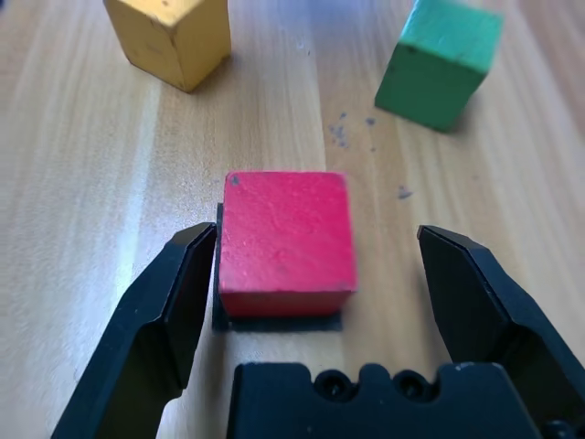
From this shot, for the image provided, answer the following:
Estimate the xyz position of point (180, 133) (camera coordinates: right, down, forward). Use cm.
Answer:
(-5.0, -4.1, 17.2)

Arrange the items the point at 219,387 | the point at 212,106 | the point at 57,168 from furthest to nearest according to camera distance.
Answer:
the point at 212,106
the point at 57,168
the point at 219,387

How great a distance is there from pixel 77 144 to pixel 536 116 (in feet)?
0.76

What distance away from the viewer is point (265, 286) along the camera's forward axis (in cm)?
10.3

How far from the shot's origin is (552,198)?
0.558 feet

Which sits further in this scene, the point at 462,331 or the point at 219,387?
the point at 219,387

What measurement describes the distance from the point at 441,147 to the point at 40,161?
0.614 ft

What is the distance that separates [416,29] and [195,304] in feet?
0.47

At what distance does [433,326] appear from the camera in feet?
0.46

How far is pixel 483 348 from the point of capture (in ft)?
0.29

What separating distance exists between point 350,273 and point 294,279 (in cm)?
1.6

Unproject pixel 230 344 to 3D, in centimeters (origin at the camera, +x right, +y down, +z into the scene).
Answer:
(-2.0, 4.6, 13.3)

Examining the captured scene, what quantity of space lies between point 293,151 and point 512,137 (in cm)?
11.4

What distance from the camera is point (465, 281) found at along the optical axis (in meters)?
0.10

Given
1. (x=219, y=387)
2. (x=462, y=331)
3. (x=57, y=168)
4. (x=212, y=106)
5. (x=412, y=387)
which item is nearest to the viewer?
(x=412, y=387)

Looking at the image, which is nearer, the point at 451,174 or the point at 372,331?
the point at 372,331

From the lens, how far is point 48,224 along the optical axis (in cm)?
14.8

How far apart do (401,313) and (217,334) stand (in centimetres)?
7.2

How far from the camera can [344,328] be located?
0.14 m

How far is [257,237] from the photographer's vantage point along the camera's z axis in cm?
10.9

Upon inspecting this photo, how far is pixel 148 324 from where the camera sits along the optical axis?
7.8 cm

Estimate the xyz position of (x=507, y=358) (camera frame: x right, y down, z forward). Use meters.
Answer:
(0.051, 0.032, 0.083)

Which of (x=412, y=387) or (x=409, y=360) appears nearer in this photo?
(x=412, y=387)
